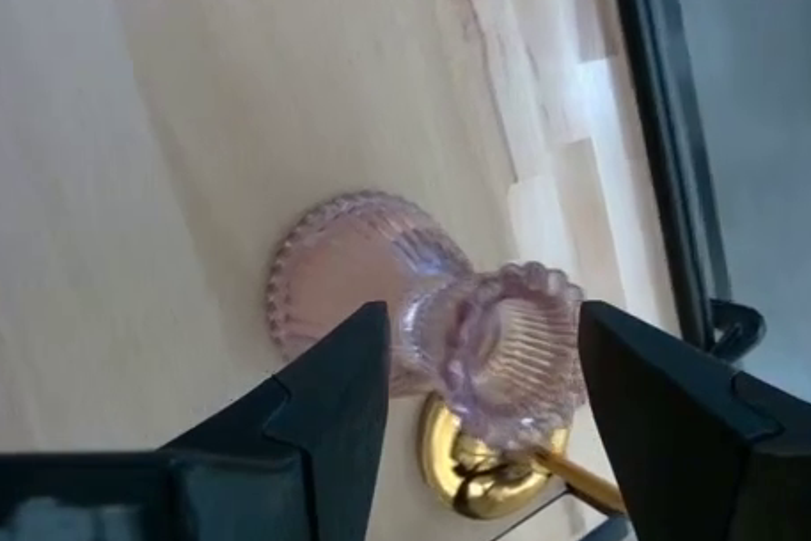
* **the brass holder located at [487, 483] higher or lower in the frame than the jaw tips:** lower
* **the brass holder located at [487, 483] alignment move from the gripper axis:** 0.2 in right; 4.0 in down
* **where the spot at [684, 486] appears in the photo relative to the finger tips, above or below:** below
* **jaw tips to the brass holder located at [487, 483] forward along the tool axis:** 2.7 in
